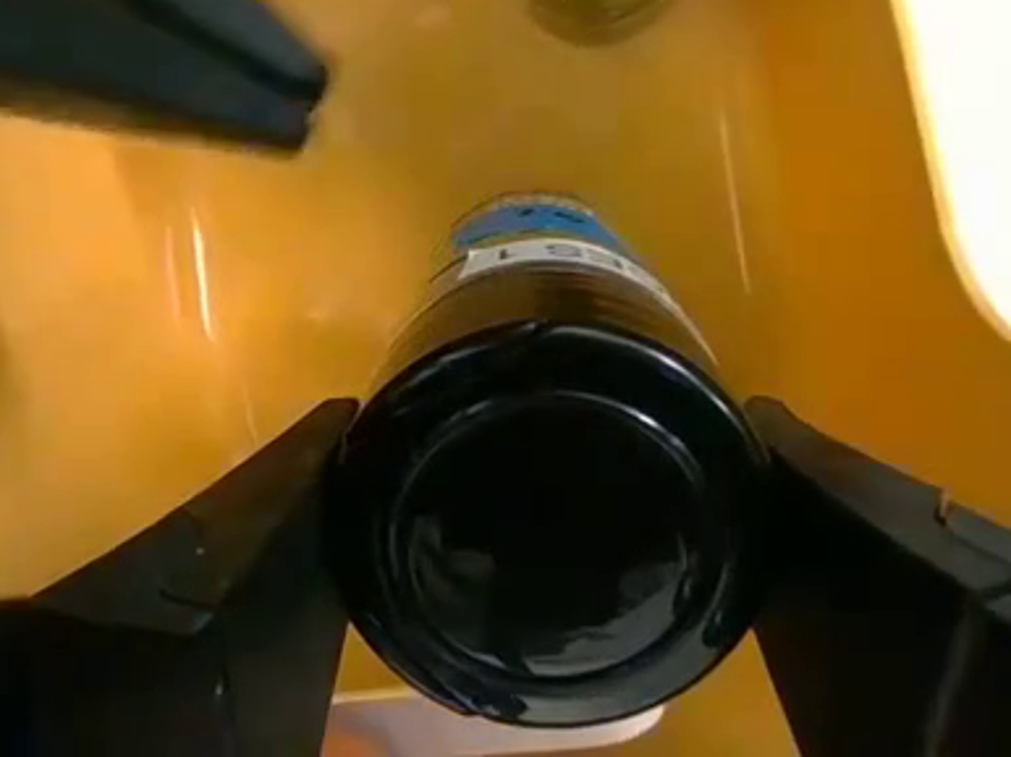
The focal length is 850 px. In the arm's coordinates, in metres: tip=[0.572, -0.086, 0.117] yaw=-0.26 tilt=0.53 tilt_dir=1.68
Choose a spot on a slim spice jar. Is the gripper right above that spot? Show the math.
Slim spice jar: pixel (543, 522)
Spot straight below the gripper: (548, 431)
Offset right in the picture ~ 0.002 m
Offset up in the picture ~ -0.009 m
Picture right, in the arm's axes = (cos(yaw), sin(yaw)) = (cos(-0.26), sin(-0.26)) = (0.966, -0.257)
Picture up, in the arm's axes = (-sin(yaw), cos(yaw)) = (0.257, 0.966)
Move = offset right * picture right + offset up * picture up = 0.002 * (0.966, -0.257) + (-0.009) * (0.257, 0.966) = (0.000, -0.009) m
Goal = tip + move = (0.572, -0.086) + (0.000, -0.009) = (0.572, -0.095) m
Distance to move = sqrt(0.000**2 + (-0.009)**2) = 0.009 m
Lined up (within 0.02 m)? 0.009 < 0.02, so yes
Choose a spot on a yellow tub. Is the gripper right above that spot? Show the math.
Yellow tub: pixel (6, 339)
Spot straight below the gripper: (548, 431)
Offset right in the picture ~ -0.108 m
Offset up in the picture ~ 0.015 m
Picture right, in the arm's axes = (cos(yaw), sin(yaw)) = (cos(-0.26), sin(-0.26)) = (0.966, -0.257)
Picture up, in the arm's axes = (-sin(yaw), cos(yaw)) = (0.257, 0.966)
Move = offset right * picture right + offset up * picture up = -0.108 * (0.966, -0.257) + 0.015 * (0.257, 0.966) = (-0.100, 0.042) m
Goal = tip + move = (0.572, -0.086) + (-0.100, 0.042) = (0.472, -0.044) m
Distance to move = sqrt((-0.100)**2 + 0.042**2) = 0.108 m
Lined up (within 0.02 m)? 0.108 >= 0.02, so no
